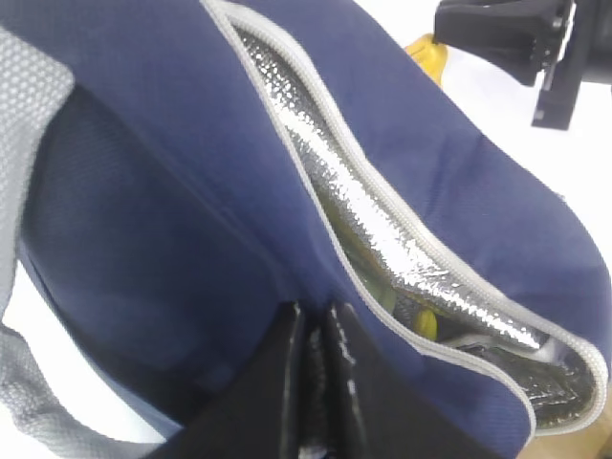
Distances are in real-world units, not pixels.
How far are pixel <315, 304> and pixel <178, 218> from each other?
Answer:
4.0 centimeters
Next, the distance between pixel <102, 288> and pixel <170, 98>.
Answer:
5.1 centimeters
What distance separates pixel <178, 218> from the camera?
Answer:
11.6 centimeters
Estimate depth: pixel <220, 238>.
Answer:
11.7 centimeters
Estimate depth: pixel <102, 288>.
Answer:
11.9 centimeters
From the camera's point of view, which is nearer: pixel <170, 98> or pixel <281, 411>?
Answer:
pixel <281, 411>
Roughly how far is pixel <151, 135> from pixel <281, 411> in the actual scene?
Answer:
6.5 centimeters
